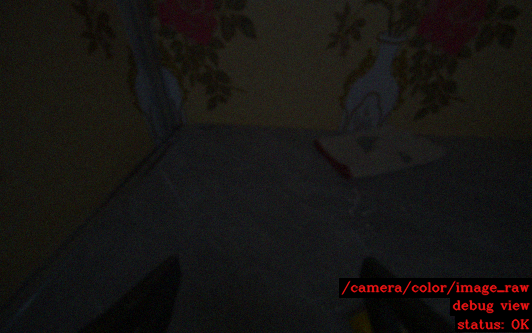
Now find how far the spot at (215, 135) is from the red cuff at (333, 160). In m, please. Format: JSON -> {"result_m": 0.275}
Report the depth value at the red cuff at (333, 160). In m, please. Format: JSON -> {"result_m": 0.365}
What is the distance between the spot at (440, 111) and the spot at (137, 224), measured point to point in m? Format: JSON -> {"result_m": 0.699}
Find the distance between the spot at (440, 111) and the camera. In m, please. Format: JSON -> {"result_m": 0.484}
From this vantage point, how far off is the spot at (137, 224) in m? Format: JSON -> {"result_m": 0.255}
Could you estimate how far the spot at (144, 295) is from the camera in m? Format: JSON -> {"result_m": 0.074}
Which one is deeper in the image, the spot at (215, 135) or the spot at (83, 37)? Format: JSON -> {"result": "spot at (215, 135)"}
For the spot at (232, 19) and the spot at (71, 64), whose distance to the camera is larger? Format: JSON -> {"result": "spot at (232, 19)"}
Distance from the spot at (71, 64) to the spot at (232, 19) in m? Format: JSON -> {"result_m": 0.292}
